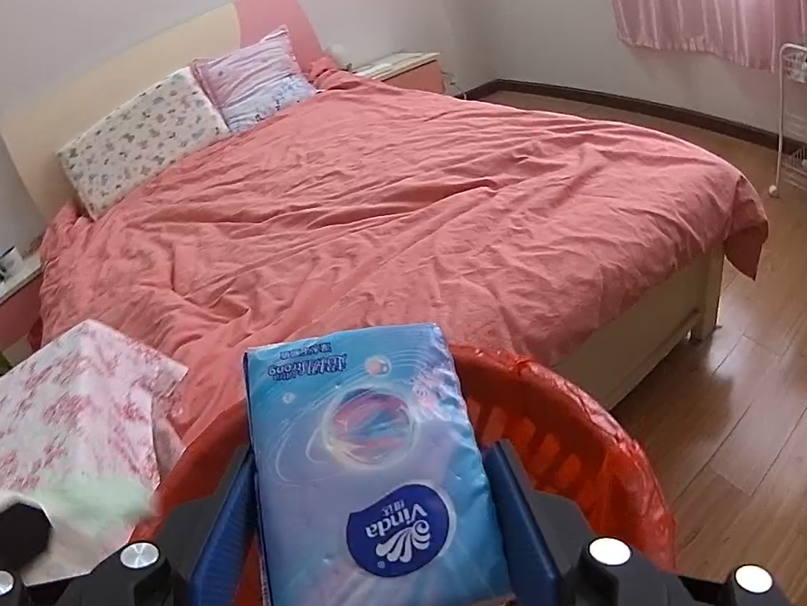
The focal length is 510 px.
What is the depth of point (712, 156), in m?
0.821
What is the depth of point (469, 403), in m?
0.298
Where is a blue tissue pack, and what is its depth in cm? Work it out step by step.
Position in the image: (376, 510)
Edges: (258, 502), (481, 461)
Size in the image = √((481 - 258)² + (502 - 461)²) = 227 px
True size ≈ 4.7 cm
Depth = focal length · true size / size in the image = 510 · 4.7 / 227 = 10.6 cm
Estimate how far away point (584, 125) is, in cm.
103.6
